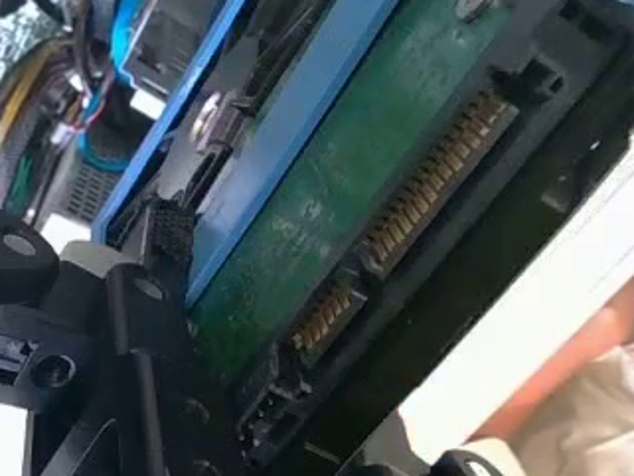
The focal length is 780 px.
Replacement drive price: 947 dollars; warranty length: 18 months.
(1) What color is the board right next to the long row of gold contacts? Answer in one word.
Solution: Green
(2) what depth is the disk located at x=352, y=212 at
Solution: 10.5 cm
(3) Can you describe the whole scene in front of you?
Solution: I see a close-up of computer hardware, with a green circuit board and a black connector holding two rows of gold contacts running diagonally across the view. Blue rails sit beside it, and a bundle of colored cables is at the upper left. Black gripper parts show at the lower left and along the bottom edge.
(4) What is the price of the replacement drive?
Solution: 947 dollars
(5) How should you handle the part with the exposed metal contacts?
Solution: I should hold it gently by its sides and avoid touching the contacts or the circuit board.
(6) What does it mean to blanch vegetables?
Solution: Boil them briefly, then cool them in ice water
